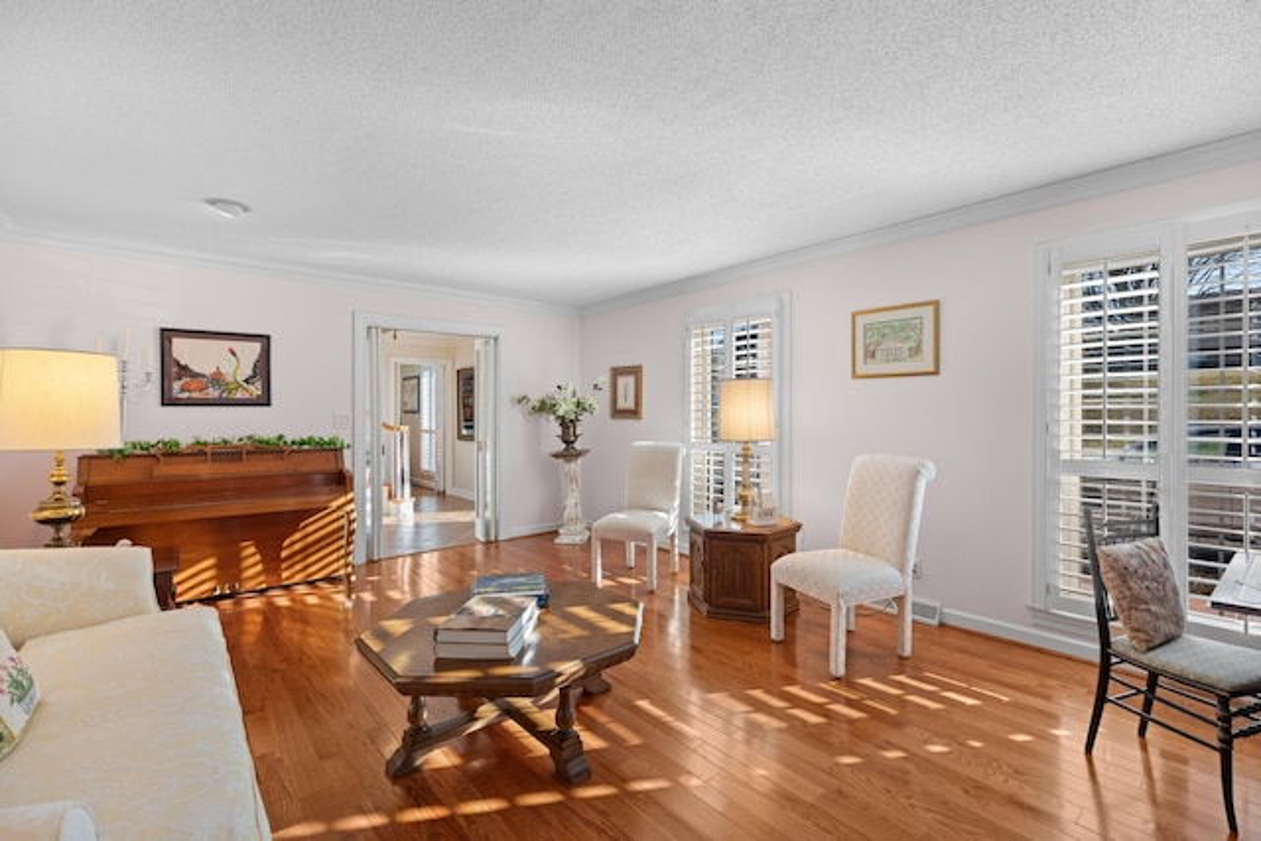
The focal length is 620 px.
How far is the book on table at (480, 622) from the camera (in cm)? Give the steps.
Edges: (443, 619), (537, 619)
True span ≈ 31.4 cm
Span in pixels = 537 - 443 = 94 px
Depth = focal length · true span / span in pixels = 620 · 31.4 / 94 = 207.1 cm
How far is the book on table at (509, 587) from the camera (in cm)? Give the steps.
Edges: (473, 582), (549, 596)
True span ≈ 31.8 cm
Span in pixels = √((549 - 473)² + (596 - 582)²) = 77 px
Depth = focal length · true span / span in pixels = 620 · 31.8 / 77 = 256.1 cm
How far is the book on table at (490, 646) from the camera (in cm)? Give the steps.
Edges: (434, 648), (528, 643)
True span ≈ 30.2 cm
Span in pixels = √((528 - 434)² + (648 - 643)²) = 94 px
Depth = focal length · true span / span in pixels = 620 · 30.2 / 94 = 199.2 cm
